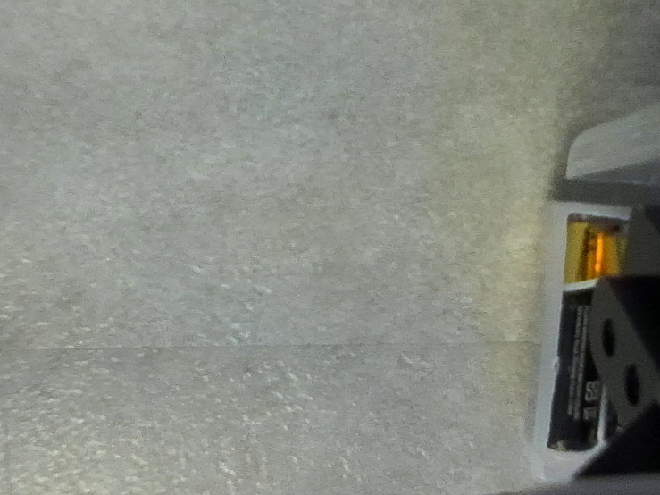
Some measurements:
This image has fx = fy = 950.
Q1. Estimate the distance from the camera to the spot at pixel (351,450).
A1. ~21.4 cm

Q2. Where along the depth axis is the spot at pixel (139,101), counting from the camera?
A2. ~20.2 cm

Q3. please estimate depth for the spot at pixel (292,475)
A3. ~21.5 cm

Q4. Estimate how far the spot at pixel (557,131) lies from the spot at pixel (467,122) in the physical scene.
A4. ~2.0 cm

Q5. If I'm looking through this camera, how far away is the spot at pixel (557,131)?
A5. ~20.4 cm

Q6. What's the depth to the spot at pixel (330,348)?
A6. ~21.1 cm

